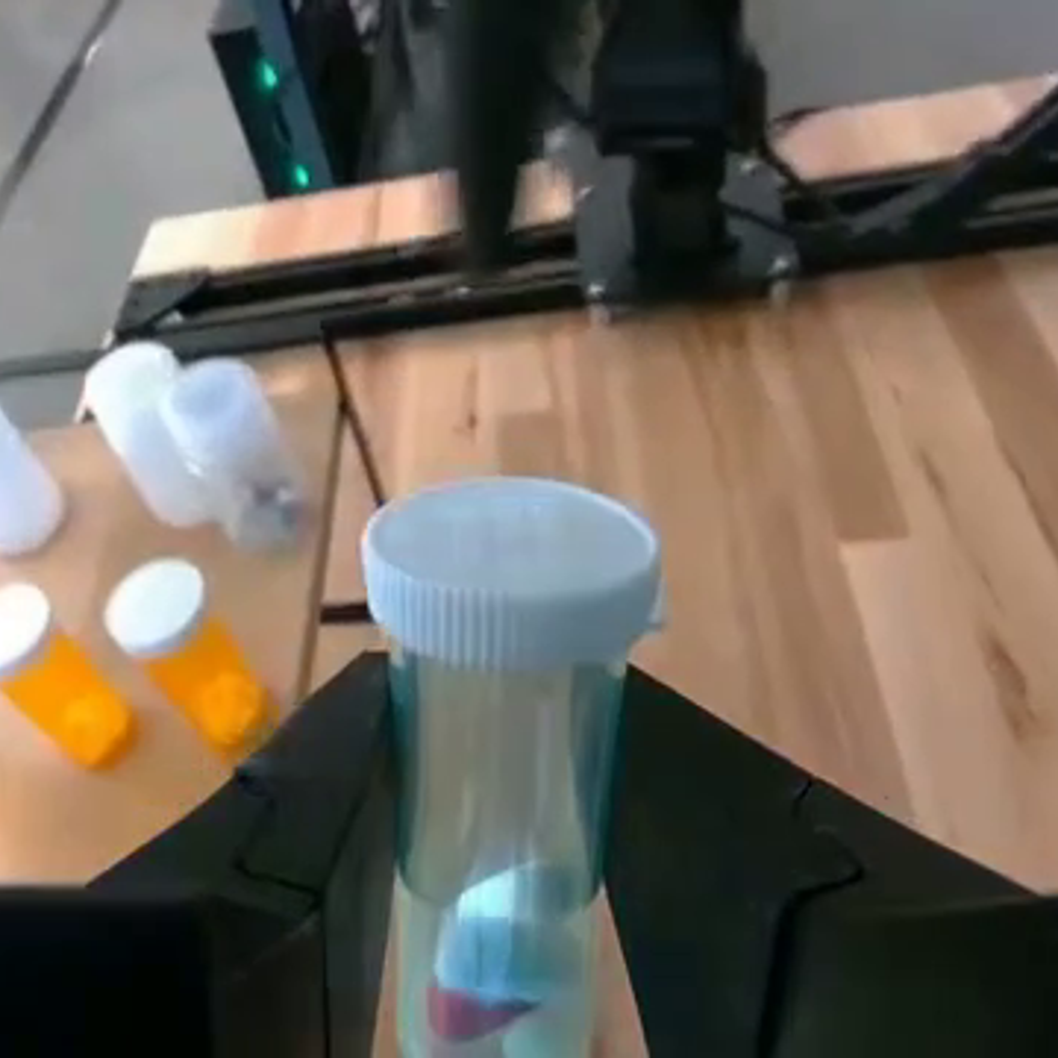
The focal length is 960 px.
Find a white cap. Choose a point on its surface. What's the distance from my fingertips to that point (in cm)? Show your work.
Where the fingertips would meet: at (508, 703), depth ≈ 11.0 cm
White cap: at (509, 559), depth ≈ 8.6 cm
Ahead = object depth - fingertip depth = 8.6 - 11.0 = -2.4 cm
Right of the fingertips ≈ -0.2 cm
Down from the fingertips ≈ -1.7 cm
Total distance = √(ahead² + right² + down²) = √((-2.4)² + (-0.2)² + (-1.7)²) = 2.9 cm
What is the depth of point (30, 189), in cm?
276.8
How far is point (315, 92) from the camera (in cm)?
185.6
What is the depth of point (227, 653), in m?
0.263
